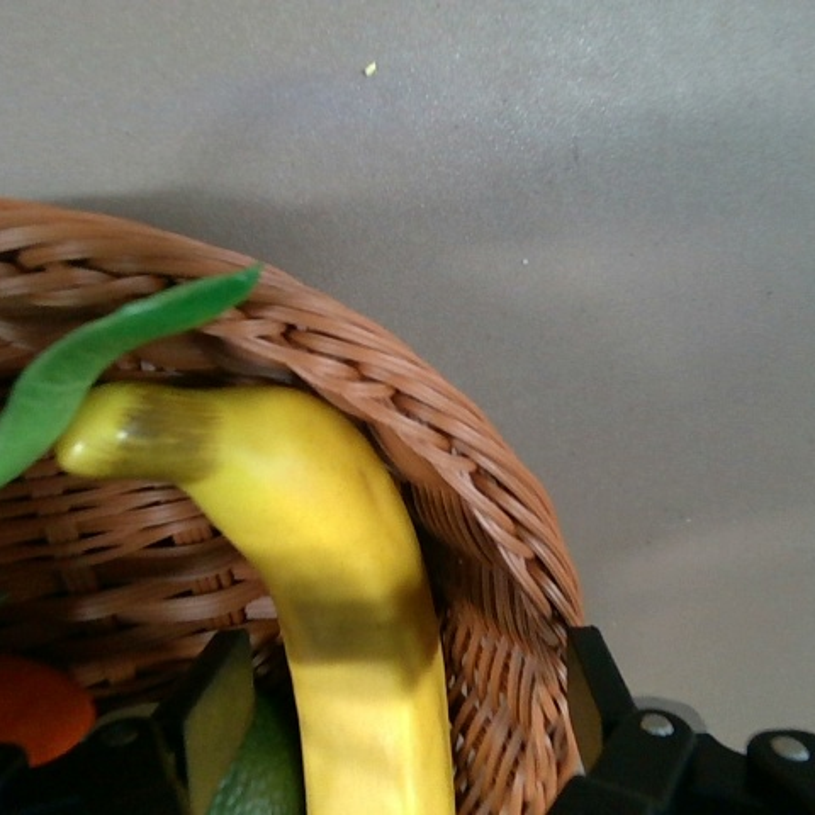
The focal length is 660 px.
To bring the tool in line with the banana near [306, 544], nudge it left.
By my estimate, the banana near [306, 544] is 0.140 metres from the camera.
